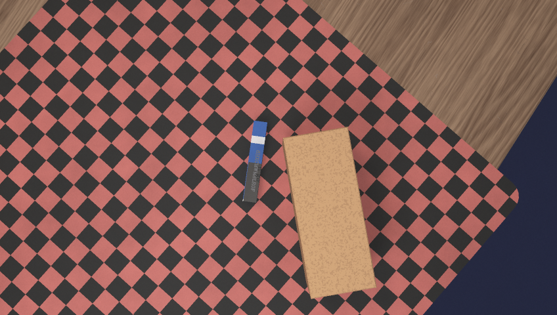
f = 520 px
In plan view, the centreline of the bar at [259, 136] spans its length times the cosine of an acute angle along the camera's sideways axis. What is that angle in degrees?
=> 82 degrees.
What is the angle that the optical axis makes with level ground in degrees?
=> 87 degrees.
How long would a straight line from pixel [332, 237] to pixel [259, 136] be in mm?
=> 115 mm.
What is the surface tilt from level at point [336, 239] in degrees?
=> 0 degrees.
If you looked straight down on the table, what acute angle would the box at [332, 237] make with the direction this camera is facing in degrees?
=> 13 degrees.
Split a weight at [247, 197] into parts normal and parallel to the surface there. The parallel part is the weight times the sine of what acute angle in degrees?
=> 0 degrees.
